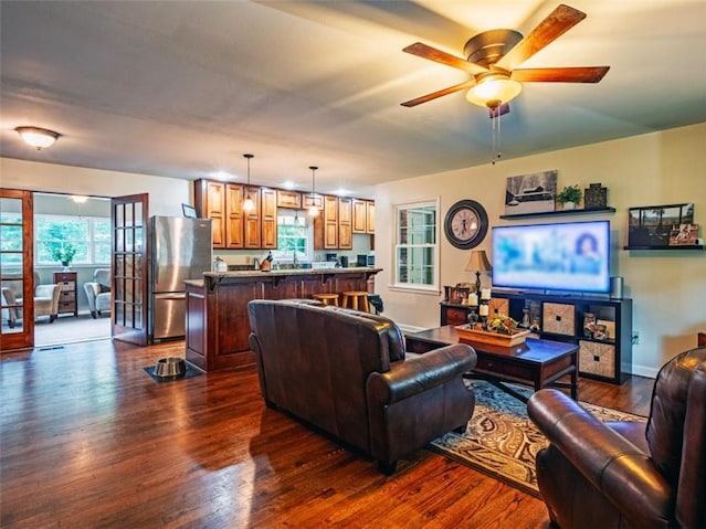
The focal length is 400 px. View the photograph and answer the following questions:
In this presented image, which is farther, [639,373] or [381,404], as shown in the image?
[639,373]

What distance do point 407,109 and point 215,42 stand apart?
5.43 feet

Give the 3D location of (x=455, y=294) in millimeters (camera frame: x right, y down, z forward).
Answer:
(1380, 400, 5349)

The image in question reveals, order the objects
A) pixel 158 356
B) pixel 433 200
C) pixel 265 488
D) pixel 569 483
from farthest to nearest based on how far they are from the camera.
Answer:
pixel 433 200 → pixel 158 356 → pixel 265 488 → pixel 569 483

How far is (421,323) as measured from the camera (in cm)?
642

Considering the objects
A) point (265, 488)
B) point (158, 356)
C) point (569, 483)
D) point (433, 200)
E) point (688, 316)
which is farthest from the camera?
point (433, 200)

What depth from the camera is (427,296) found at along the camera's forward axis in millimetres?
6315

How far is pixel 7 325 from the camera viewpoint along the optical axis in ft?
16.6

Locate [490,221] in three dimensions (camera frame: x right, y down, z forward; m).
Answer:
(1.86, -0.59, 5.42)

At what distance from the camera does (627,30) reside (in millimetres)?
2168

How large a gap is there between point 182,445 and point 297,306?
1.17 m

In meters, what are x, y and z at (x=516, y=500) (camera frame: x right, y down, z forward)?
(0.84, 1.21, 2.04)

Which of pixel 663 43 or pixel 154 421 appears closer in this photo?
pixel 663 43

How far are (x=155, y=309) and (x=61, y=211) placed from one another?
455 centimetres

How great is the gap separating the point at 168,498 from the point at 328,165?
171 inches

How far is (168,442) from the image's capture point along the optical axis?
2652 millimetres

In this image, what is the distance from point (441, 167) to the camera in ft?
18.5

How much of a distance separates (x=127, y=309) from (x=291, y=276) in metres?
2.74

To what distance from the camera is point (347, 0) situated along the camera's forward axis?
1900 millimetres

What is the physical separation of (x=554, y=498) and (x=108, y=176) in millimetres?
6479

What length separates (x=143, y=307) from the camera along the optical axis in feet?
18.4

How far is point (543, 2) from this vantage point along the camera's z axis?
1.95 metres
